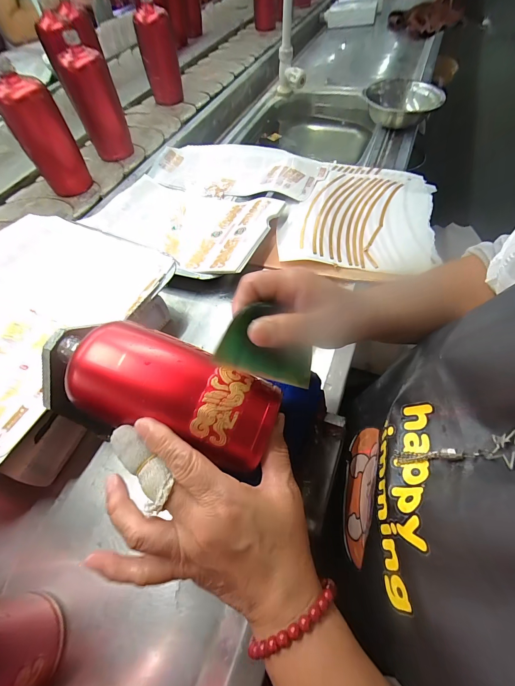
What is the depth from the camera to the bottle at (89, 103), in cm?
59.7
